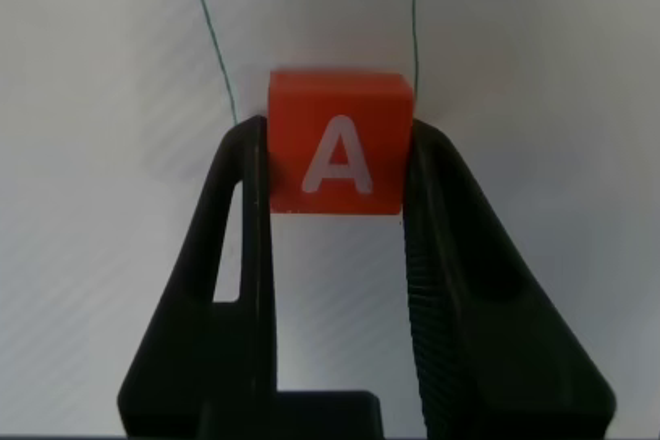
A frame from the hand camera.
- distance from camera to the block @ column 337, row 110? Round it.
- 0.11 meters
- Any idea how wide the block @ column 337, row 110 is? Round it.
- 0.03 meters
